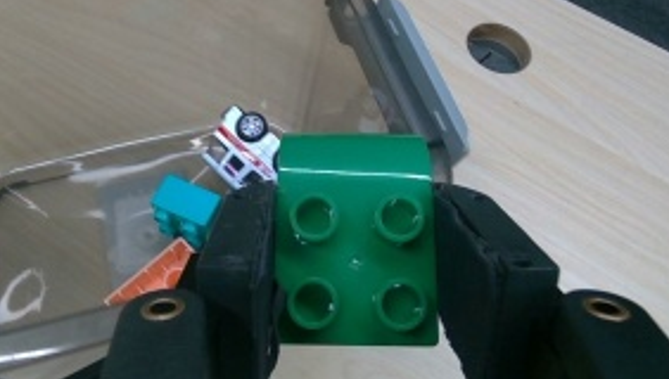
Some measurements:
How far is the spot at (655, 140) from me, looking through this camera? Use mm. Approx. 371mm.
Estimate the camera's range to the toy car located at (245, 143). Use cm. Approx. 27.2cm.
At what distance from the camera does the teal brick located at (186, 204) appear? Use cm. Approx. 26.2cm.
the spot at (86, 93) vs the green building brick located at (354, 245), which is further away The spot at (86, 93).
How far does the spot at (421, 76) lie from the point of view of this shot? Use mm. Approx. 224mm.
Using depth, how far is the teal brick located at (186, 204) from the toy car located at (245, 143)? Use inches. Approx. 1.8in.
